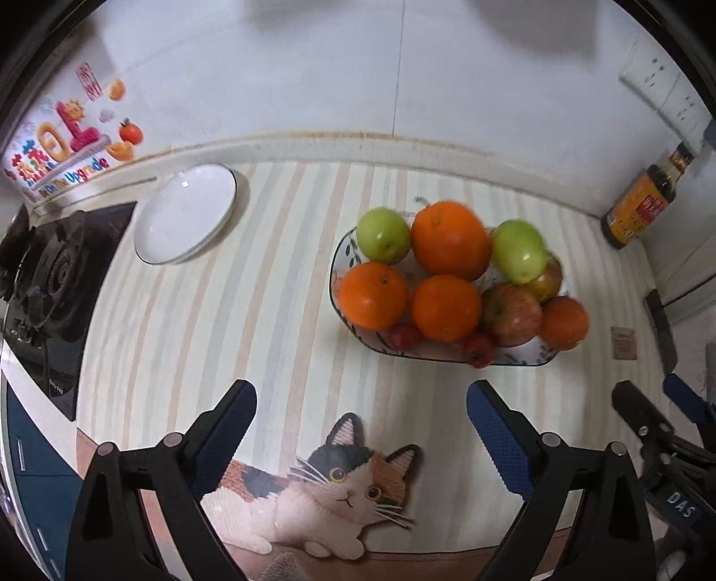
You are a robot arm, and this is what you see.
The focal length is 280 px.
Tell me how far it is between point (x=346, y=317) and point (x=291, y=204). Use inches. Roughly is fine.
approximately 7 inches
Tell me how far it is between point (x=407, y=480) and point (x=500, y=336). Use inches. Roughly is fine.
approximately 6 inches
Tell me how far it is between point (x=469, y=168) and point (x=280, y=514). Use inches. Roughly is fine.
approximately 19 inches
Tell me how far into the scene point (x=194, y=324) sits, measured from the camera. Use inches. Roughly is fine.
approximately 11 inches
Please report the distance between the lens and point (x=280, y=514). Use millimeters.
approximately 203 millimeters
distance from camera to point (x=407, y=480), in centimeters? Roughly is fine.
approximately 22 centimeters
